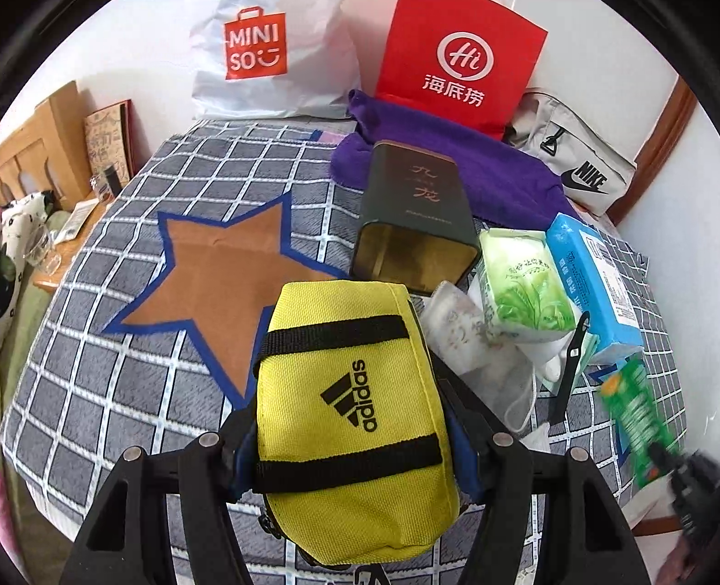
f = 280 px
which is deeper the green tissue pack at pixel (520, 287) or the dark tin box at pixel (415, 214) the dark tin box
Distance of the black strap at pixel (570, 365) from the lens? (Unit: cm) 16.2 cm
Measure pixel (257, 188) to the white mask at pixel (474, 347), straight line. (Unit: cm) 23.4 cm
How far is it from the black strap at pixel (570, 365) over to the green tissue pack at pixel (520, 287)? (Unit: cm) 9.0 cm
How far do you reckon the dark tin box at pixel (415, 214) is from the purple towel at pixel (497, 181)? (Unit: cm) 26.9 cm
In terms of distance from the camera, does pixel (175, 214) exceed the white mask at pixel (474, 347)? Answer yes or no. yes
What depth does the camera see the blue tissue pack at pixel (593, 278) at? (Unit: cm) 19.8 cm
